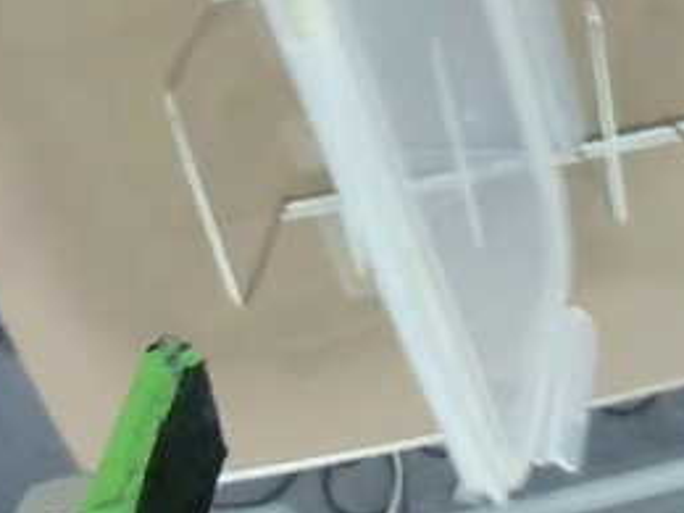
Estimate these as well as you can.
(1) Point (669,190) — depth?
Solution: 35.0 centimetres
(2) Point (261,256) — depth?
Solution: 37.3 centimetres
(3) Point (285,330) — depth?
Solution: 38.9 centimetres
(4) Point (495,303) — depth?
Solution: 25.5 centimetres
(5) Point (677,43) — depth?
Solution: 32.3 centimetres
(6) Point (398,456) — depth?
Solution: 157.1 centimetres
